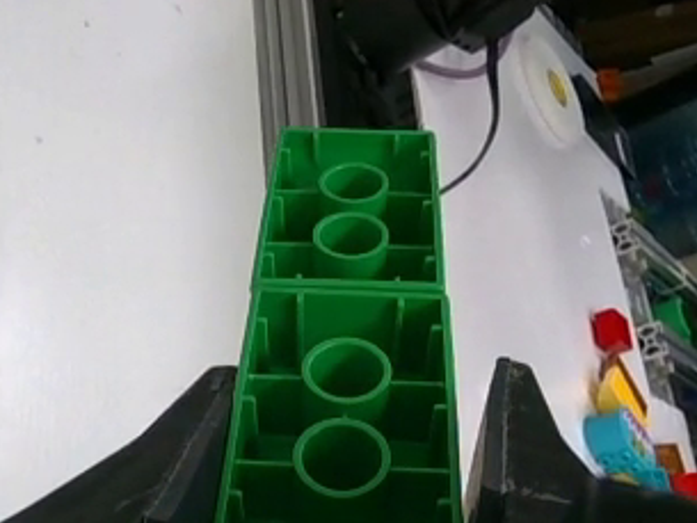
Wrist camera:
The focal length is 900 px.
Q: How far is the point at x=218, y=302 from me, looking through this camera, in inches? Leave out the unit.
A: 16.1
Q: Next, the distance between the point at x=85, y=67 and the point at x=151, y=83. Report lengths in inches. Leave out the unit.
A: 1.6
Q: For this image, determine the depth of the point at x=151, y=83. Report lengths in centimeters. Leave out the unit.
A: 42.8
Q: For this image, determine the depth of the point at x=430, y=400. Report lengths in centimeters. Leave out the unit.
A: 13.4
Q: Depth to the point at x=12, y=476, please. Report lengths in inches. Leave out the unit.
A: 11.5
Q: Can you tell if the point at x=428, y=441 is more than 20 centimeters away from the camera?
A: No
